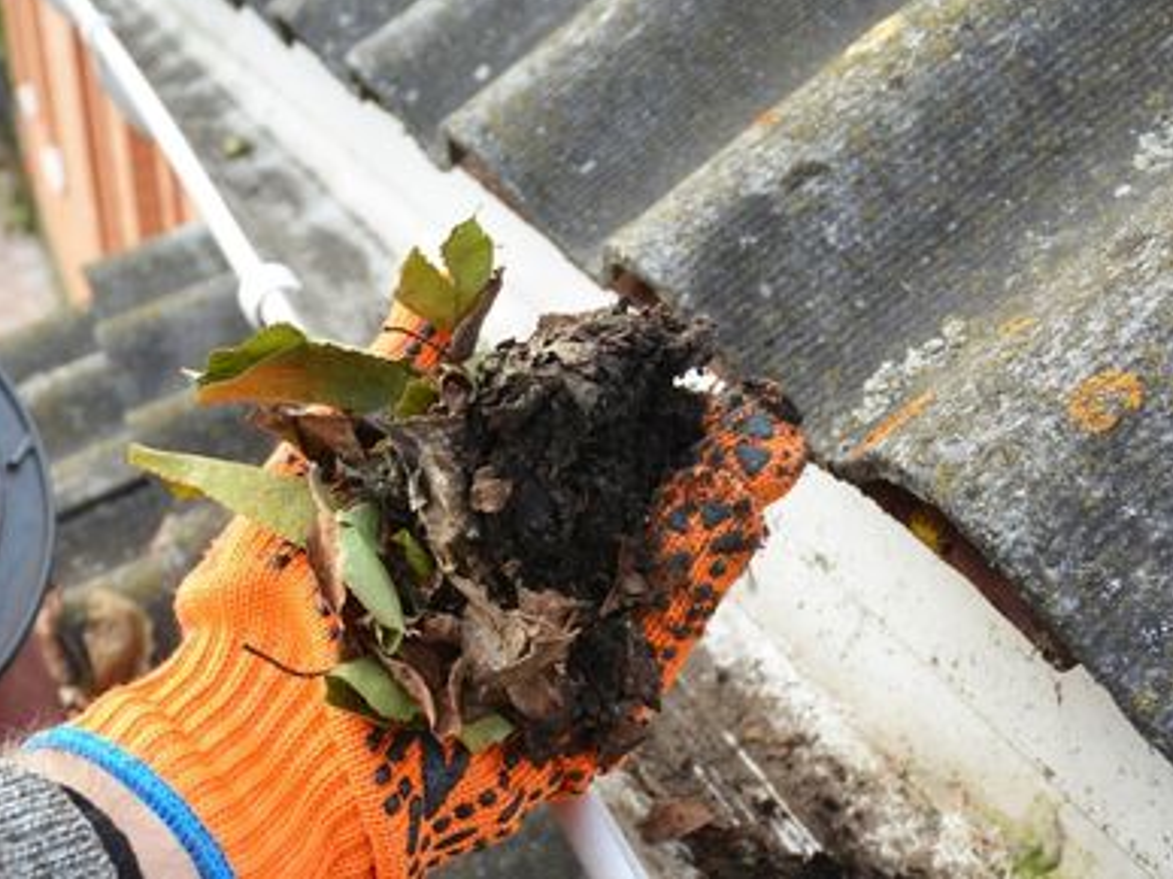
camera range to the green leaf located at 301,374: 67.1 cm.
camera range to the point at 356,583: 65.5 cm.
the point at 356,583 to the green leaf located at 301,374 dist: 6.9 cm.
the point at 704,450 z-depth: 68.1 cm.
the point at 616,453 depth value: 66.6 cm.
